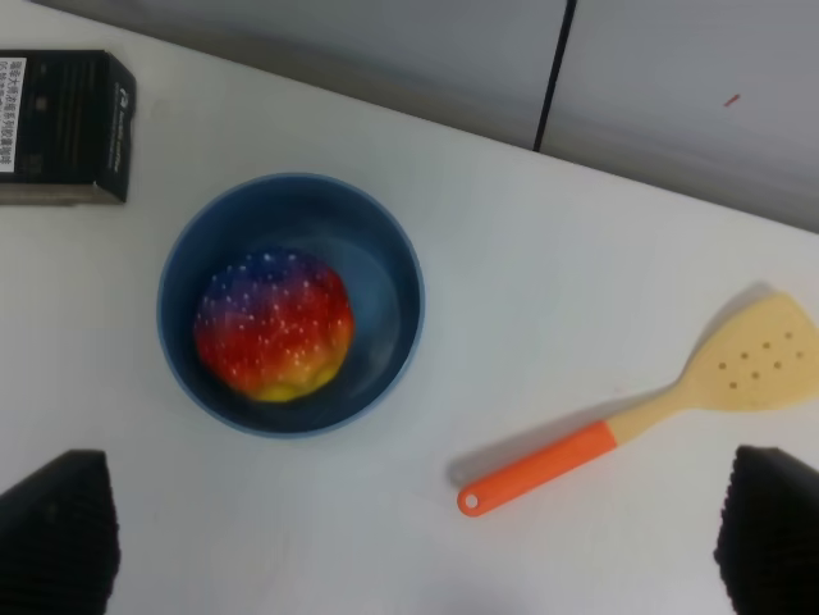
> how far is the ball located at [274, 327] in front of gripper along the direction its pointing
A. 415 mm
B. 815 mm
C. 1601 mm
D. 211 mm
D. 211 mm
> how far is the yellow spatula located at [758, 364] in front of gripper along the direction its pointing
A. 135 mm
B. 224 mm
B. 224 mm
> how far is the blue bowl located at [316, 214] in front of gripper along the direction its pointing
A. 123 mm
B. 29 mm
C. 255 mm
D. 59 mm
C. 255 mm
